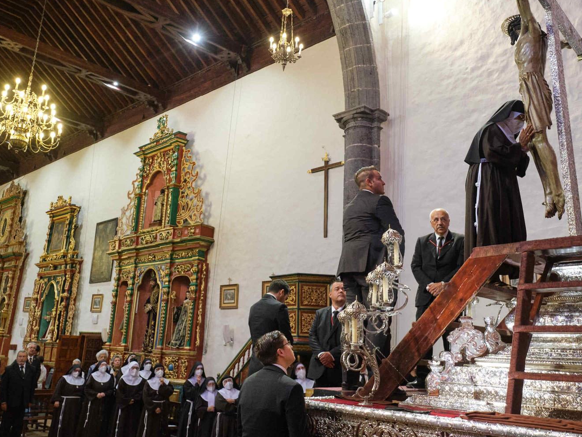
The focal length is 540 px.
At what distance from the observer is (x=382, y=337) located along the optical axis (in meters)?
3.99

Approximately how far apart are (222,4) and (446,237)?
26.8 ft

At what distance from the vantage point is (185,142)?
11.8 metres

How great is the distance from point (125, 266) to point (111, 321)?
4.25 ft

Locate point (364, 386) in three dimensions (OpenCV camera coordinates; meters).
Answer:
(0.35, 0.81, 2.63)

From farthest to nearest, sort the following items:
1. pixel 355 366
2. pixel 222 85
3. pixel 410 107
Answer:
pixel 222 85
pixel 410 107
pixel 355 366

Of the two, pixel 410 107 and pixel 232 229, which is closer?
pixel 410 107

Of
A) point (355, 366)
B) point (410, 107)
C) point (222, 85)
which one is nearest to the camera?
point (355, 366)

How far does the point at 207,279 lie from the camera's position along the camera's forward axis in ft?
35.0

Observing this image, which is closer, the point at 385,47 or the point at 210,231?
the point at 385,47

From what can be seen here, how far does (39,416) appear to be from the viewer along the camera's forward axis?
430 inches

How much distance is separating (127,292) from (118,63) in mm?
5642

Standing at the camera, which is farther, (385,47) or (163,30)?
(163,30)

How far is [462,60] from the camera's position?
7284mm

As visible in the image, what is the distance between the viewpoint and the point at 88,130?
1469 cm

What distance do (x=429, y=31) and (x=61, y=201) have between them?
1138 centimetres

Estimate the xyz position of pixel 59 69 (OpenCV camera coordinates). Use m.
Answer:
(-5.38, -3.46, 12.02)

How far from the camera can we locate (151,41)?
1211 centimetres

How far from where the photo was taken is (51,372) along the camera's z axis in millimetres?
12414

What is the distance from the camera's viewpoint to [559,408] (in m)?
2.20

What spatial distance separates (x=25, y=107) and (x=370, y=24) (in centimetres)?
562

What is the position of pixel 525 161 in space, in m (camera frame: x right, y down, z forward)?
(1.38, -0.34, 3.28)

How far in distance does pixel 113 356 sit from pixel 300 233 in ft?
15.1
